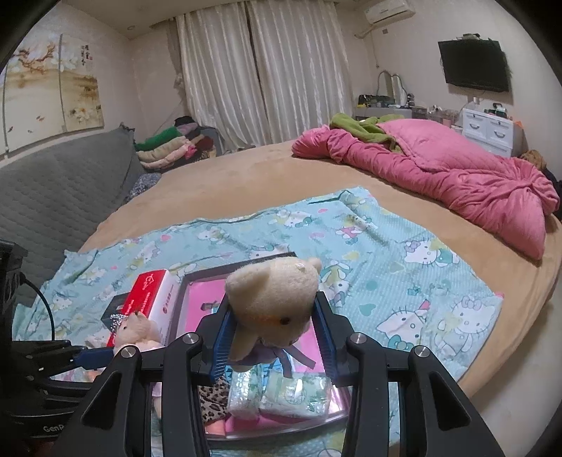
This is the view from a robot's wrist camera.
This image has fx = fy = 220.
* **closest to lens, point (152, 217) or point (237, 211):** point (237, 211)
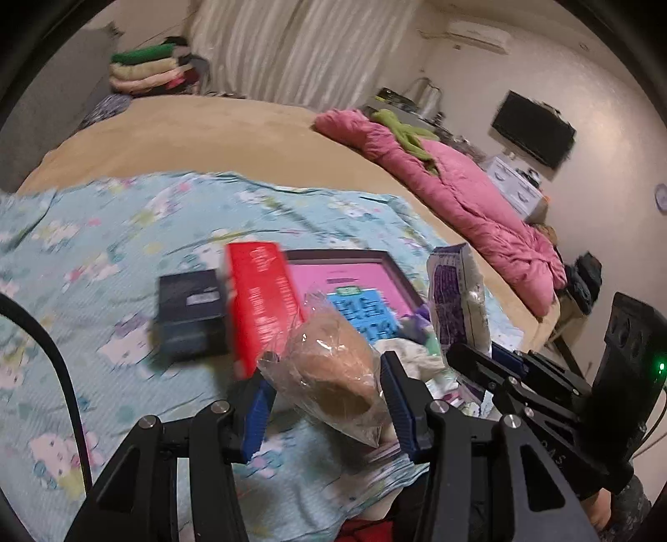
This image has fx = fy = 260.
* **closest to lens, point (423, 427) or point (260, 324):** point (423, 427)
